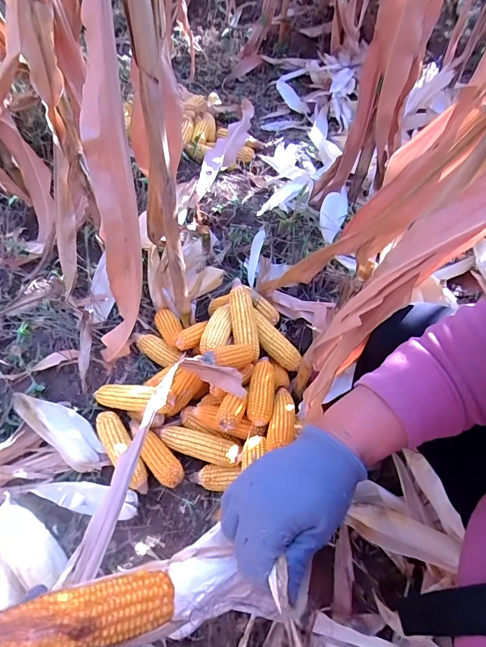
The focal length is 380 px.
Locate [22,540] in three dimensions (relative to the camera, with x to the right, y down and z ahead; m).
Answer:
(-0.393, 0.387, 0.684)

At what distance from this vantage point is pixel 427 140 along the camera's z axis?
509mm

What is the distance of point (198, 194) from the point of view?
1.138 meters

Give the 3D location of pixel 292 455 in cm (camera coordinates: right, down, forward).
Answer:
(4.0, 10.8, 31.2)

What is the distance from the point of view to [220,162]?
3.892 feet

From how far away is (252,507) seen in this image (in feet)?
0.965

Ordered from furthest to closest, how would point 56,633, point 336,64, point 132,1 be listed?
point 336,64 > point 132,1 > point 56,633

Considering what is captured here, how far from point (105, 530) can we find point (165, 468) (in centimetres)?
19.2

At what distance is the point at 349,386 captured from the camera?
0.797 meters

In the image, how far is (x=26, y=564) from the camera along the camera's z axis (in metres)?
0.665

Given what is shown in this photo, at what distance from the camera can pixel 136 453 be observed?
60.3 cm

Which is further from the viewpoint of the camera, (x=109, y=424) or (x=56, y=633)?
(x=109, y=424)

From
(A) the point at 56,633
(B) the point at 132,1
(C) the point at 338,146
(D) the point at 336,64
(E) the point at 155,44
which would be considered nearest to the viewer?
(A) the point at 56,633

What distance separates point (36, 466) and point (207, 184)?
85.9 centimetres

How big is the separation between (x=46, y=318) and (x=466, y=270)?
95.5 centimetres

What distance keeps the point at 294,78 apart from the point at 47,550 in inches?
71.06

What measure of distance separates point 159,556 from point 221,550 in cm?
45.8

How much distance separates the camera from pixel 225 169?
50.47 inches

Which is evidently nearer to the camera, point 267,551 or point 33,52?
point 267,551

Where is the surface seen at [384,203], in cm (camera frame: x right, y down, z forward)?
(20.0, -16.9, 54.2)

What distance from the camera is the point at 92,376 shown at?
0.857 m

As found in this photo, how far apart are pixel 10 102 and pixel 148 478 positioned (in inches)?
32.78
